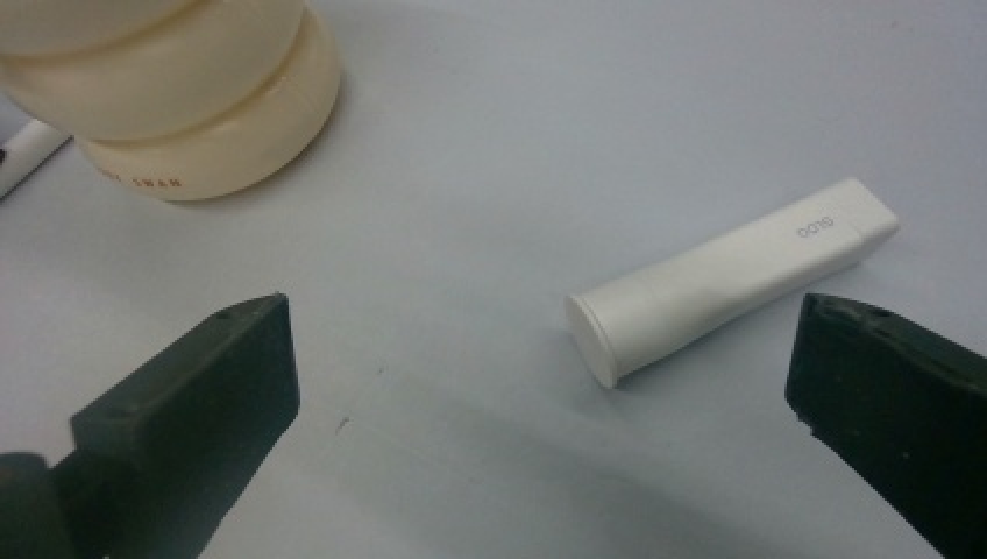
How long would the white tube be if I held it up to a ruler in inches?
3.4
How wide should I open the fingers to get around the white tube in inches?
0.8
